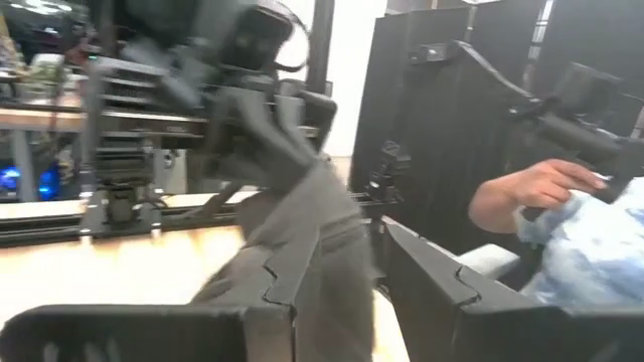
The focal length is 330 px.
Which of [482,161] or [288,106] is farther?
[482,161]

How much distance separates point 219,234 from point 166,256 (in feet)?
0.38

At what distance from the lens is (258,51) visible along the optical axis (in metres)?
0.21

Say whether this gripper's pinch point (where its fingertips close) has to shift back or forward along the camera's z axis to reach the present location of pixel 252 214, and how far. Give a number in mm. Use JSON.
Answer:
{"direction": "forward", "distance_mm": 76}

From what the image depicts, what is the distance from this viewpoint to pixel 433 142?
241.2cm

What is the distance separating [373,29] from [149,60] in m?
3.00

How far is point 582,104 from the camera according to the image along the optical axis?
44.3 cm

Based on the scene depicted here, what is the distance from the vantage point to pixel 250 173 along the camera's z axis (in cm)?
18.1

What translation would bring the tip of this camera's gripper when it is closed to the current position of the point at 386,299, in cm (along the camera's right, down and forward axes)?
(8.9, 16.2, 40.3)

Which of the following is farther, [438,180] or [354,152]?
[354,152]

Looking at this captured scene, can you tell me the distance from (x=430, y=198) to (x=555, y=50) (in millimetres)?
1233

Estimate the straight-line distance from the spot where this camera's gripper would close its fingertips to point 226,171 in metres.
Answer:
0.10

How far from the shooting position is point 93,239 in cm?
56.2

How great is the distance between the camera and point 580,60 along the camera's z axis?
1.55 m

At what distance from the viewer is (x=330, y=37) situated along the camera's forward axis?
2.112 feet

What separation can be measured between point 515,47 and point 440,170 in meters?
0.91

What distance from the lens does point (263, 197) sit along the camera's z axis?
182 mm

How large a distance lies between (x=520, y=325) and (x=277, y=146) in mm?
151

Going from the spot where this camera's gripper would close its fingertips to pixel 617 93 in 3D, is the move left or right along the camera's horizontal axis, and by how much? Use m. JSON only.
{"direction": "right", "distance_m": 0.389}

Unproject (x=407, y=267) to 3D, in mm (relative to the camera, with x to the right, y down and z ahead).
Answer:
(21, 22, 84)

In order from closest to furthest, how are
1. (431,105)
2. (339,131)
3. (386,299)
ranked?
(386,299)
(431,105)
(339,131)

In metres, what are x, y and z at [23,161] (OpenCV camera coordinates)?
(-1.384, -0.105, 1.485)

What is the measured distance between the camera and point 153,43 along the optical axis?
0.763ft

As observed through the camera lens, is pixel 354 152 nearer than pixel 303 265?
No

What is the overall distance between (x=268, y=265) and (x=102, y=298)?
0.48 m

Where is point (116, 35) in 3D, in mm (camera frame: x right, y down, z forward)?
(-147, -105, 228)

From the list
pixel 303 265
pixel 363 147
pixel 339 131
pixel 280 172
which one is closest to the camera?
pixel 303 265
